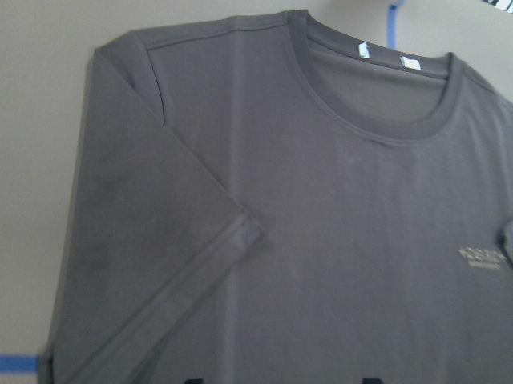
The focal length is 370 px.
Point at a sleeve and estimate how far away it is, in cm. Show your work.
Location: (159, 231)
Edges: (73, 206), (259, 238)
Span in pixels = √((259 − 73)² + (238 − 206)²) = 189 px
Physical span ≈ 12.8 cm
Distance = focal length × physical span / span in pixels = 370 × 12.8 / 189 = 25.1 cm
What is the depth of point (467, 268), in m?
0.336
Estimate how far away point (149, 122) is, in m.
0.272
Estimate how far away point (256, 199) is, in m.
0.286
